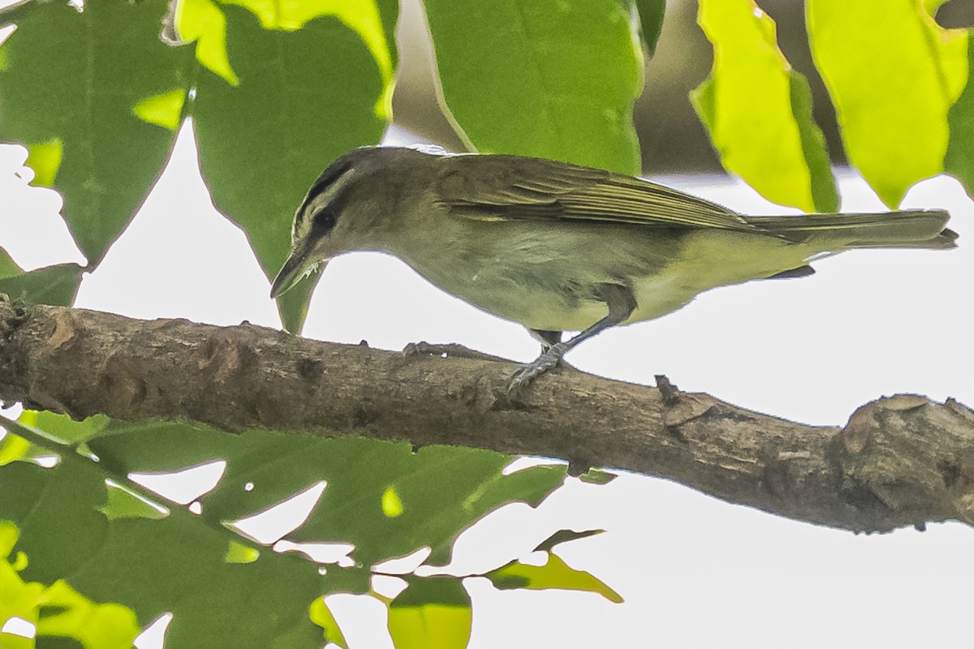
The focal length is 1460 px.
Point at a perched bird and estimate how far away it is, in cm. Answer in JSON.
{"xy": [563, 239], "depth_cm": 28.6}
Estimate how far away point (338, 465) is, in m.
0.269
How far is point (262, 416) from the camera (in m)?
0.239
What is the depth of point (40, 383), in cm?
23.8
